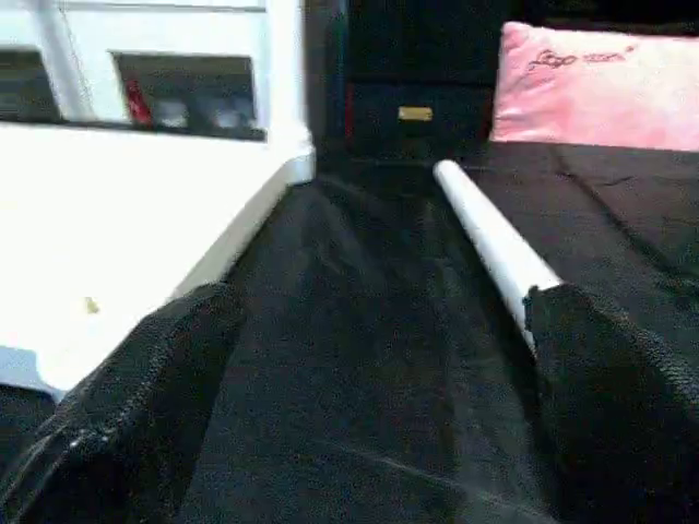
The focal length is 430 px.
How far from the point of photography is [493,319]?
0.297 metres

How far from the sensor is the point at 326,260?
1.204 feet

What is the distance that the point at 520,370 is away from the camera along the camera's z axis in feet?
0.825

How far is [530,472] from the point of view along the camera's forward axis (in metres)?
0.196

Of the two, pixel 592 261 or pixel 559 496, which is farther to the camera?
pixel 592 261

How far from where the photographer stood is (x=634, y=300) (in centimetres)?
29.8

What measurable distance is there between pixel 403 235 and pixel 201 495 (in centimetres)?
28.1

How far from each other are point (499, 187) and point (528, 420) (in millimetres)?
365

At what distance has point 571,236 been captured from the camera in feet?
1.352

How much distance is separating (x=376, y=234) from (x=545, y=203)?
0.212 m

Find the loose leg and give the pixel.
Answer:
(492,234)

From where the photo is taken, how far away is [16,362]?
0.790ft

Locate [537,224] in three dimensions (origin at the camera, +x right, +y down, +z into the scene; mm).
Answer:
(193, -45, 436)

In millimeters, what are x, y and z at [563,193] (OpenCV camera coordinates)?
(256, -89, 509)

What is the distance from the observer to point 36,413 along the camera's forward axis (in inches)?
9.14

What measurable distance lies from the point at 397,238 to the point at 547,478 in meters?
0.247
